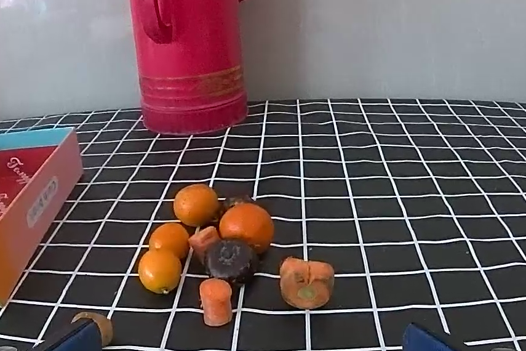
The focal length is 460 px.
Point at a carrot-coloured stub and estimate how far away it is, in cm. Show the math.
Location: (307, 282)
Opposite edges: (280, 280), (332, 288)
Span in the image = sqrt((332 - 280)**2 + (288 - 280)**2) = 53 px
Physical span ~ 3.5 cm
Distance from the camera = focal length * physical span / span in the image = 460 * 3.5 / 53 = 30.4 cm
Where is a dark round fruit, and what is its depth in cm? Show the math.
Location: (231, 260)
Opposite edges: (205, 262), (257, 262)
Span in the image = 257 - 205 = 52 px
Physical span ~ 3.7 cm
Distance from the camera = focal length * physical span / span in the image = 460 * 3.7 / 52 = 32.7 cm
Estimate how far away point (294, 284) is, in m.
0.29
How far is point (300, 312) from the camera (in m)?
0.30
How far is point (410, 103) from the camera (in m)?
0.65
